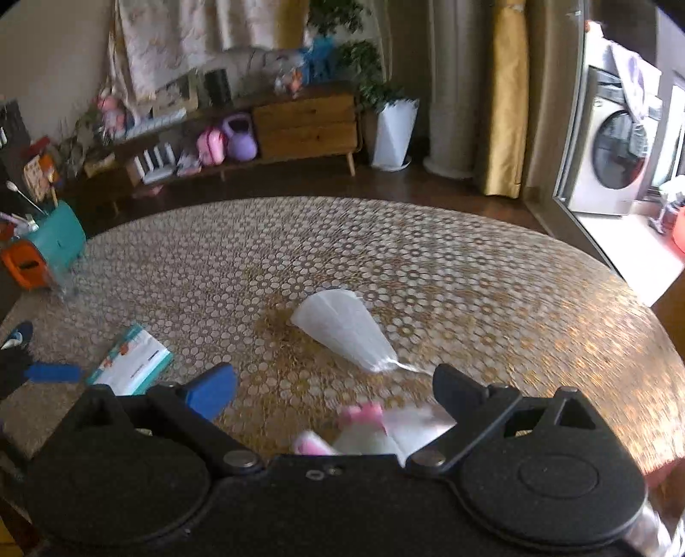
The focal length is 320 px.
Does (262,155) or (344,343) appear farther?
(262,155)

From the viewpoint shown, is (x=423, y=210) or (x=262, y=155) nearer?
(x=423, y=210)

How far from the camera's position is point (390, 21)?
1.133 metres

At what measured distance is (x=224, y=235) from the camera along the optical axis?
1.729 ft

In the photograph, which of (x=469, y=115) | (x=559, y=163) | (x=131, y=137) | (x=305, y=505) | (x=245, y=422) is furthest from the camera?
(x=131, y=137)

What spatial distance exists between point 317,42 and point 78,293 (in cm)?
159.7

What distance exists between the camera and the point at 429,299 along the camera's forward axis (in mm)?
389

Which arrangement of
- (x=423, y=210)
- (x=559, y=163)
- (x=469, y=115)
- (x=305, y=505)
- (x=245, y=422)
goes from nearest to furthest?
(x=305, y=505) → (x=245, y=422) → (x=423, y=210) → (x=559, y=163) → (x=469, y=115)

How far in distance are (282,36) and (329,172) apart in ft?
2.724

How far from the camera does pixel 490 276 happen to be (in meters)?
0.404

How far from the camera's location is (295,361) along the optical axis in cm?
34.4

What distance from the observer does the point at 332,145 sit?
1.512 m

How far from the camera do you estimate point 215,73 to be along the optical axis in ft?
4.560

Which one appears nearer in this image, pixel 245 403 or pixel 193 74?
pixel 245 403

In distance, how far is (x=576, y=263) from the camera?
40.5 centimetres

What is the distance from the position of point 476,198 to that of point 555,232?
43.1 cm

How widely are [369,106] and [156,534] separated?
162.2 cm

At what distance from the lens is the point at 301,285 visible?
0.425 meters

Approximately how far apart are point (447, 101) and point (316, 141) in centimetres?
69.4

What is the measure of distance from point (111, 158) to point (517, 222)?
2.334 meters

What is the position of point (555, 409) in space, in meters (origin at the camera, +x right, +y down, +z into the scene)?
(0.061, 0.033, 0.070)

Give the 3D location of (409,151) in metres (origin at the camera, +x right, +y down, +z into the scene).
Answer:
(0.417, -0.826, 1.702)

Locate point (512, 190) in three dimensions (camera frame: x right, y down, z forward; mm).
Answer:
(868, -512, 1366)
